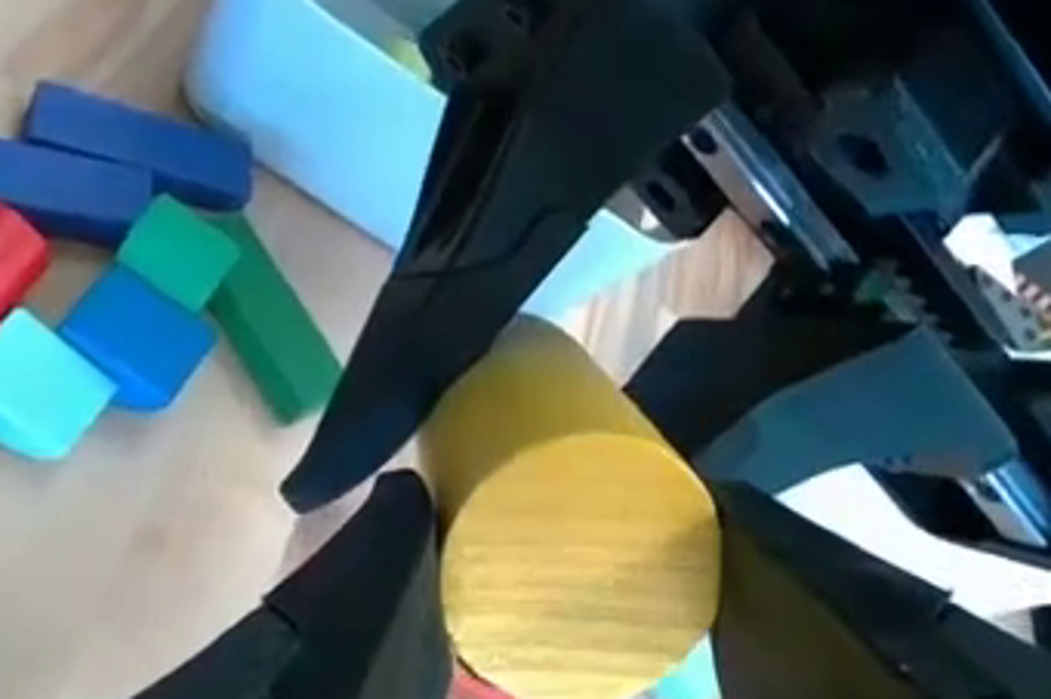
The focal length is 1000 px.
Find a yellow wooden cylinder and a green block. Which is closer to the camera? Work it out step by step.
Yellow wooden cylinder: pixel (577, 565), depth ≈ 9.8 cm
Green block: pixel (180, 254), depth ≈ 31.1 cm
Depths: 9.8 < 31.1
Answer: yellow wooden cylinder
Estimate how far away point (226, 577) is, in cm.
30.5
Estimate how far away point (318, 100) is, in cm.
36.1
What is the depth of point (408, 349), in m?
0.139
